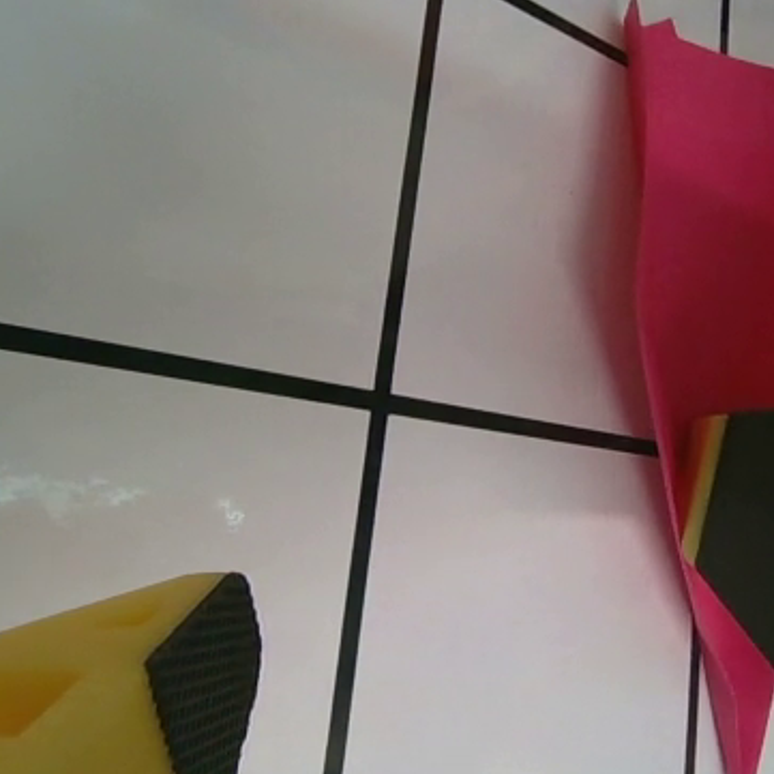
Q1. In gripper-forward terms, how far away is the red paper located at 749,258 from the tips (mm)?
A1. 147 mm

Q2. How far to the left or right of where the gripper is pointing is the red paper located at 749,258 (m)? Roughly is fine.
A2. 0.06 m to the right

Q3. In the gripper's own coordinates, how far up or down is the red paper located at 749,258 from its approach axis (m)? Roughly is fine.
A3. 0.02 m down

